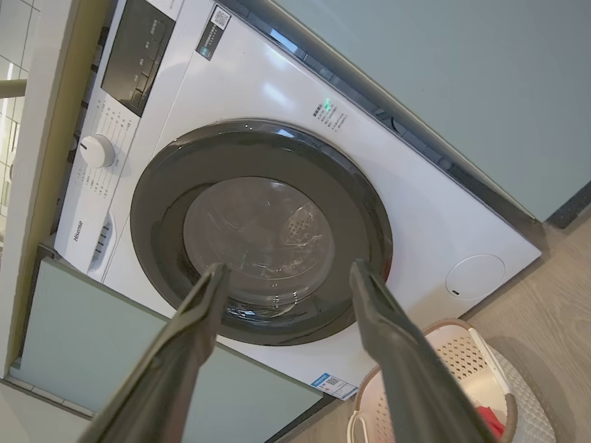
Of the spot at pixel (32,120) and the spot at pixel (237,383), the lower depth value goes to the spot at pixel (32,120).
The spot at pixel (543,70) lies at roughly 43.1 centimeters from the camera.
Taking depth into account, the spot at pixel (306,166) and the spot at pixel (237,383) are 63.4 centimeters apart.
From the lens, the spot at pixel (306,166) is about 46.5 centimeters away.
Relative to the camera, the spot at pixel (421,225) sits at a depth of 54.7 centimeters.
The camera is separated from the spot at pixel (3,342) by 75.3 centimeters.
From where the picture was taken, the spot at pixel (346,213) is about 50.7 centimeters away.
